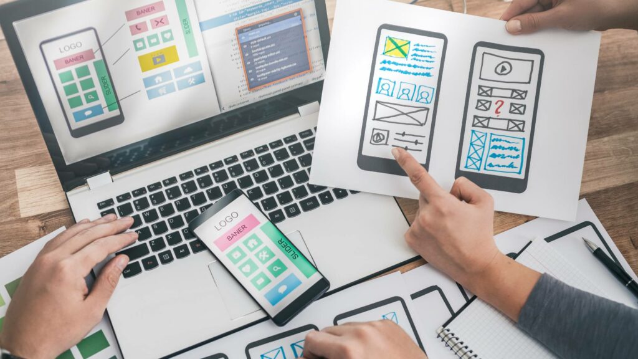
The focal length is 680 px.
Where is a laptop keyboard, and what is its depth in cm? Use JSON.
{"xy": [210, 185], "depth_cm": 75.3}
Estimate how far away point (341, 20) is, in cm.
76.2
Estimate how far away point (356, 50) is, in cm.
76.3
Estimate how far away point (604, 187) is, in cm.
77.5
